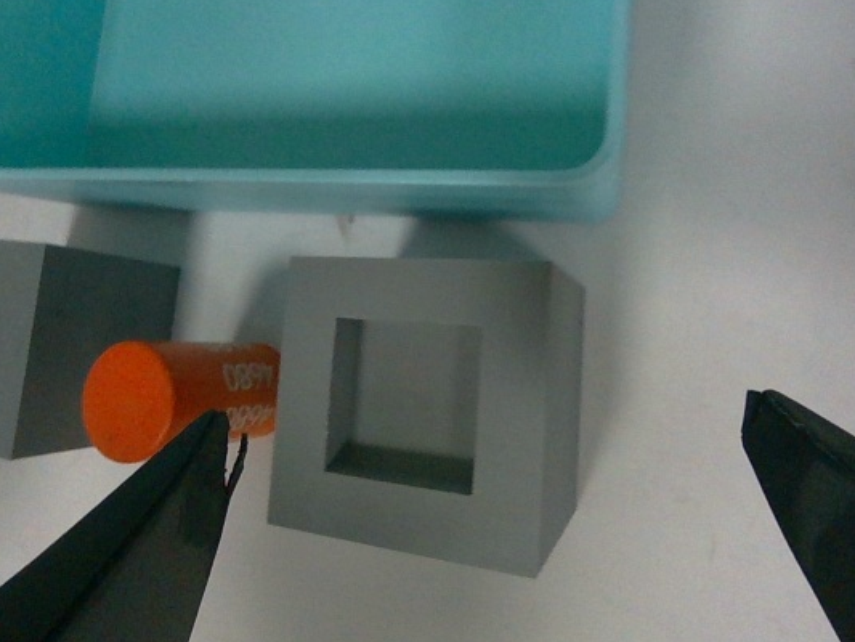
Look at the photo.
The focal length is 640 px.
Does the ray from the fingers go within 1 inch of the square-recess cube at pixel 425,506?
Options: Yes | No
No
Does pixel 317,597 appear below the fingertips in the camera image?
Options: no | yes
yes
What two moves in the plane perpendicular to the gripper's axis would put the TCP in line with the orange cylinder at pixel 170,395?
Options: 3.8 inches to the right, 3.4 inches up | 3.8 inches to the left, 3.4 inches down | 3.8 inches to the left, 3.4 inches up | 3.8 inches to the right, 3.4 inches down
3.8 inches to the left, 3.4 inches down
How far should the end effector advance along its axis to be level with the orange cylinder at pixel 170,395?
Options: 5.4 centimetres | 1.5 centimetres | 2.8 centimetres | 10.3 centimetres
10.3 centimetres
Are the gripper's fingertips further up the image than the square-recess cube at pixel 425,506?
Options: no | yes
yes
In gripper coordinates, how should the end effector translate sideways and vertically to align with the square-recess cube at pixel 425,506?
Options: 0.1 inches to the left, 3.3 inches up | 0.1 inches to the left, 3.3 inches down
0.1 inches to the left, 3.3 inches down
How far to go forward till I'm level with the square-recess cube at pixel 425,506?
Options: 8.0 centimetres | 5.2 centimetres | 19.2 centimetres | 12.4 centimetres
5.2 centimetres
